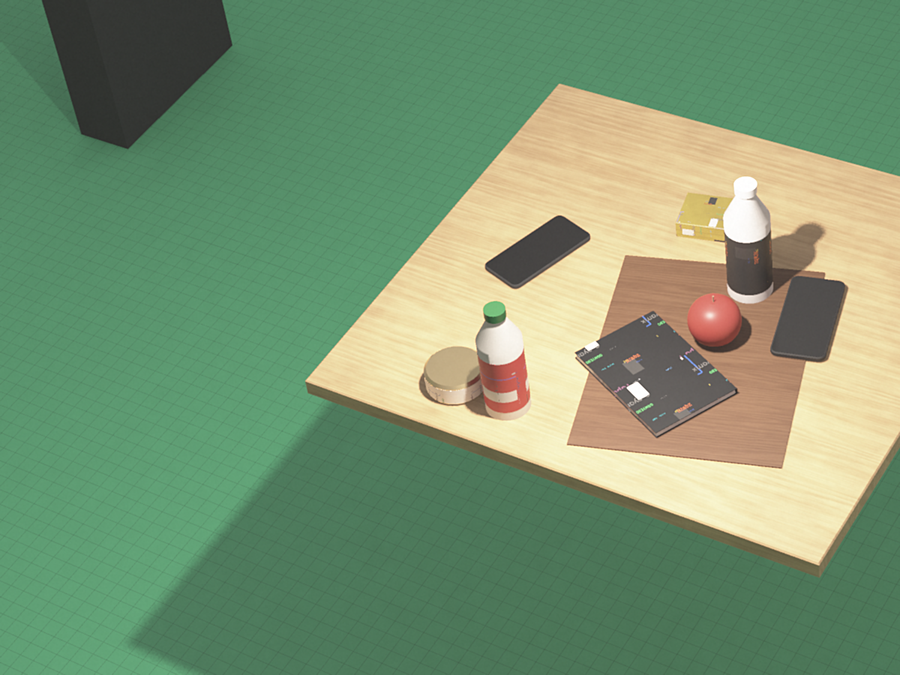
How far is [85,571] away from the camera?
13.324ft

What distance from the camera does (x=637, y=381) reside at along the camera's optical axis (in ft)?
10.322

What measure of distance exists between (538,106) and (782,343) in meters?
1.758

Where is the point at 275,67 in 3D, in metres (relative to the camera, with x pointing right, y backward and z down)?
(-0.374, -5.044, -0.580)

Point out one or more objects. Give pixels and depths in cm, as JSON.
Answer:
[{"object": "book", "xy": [655, 373], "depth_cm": 315.2}]

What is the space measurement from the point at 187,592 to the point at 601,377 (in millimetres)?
1127

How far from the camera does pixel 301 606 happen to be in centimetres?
394.5

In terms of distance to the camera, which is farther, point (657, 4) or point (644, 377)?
point (657, 4)

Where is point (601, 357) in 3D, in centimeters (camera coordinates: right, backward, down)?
(20.6, -318.7, 2.7)

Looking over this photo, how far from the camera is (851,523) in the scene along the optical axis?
296.7 cm

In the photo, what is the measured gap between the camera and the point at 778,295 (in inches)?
127.87

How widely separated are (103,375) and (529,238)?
1.297 meters

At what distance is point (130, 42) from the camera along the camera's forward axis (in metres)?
4.797

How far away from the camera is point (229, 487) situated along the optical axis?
4.164 meters

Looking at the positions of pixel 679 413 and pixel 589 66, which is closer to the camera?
pixel 679 413

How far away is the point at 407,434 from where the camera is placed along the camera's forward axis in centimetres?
420.4

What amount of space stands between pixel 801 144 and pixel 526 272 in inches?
57.68

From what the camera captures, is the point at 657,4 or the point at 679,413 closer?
the point at 679,413
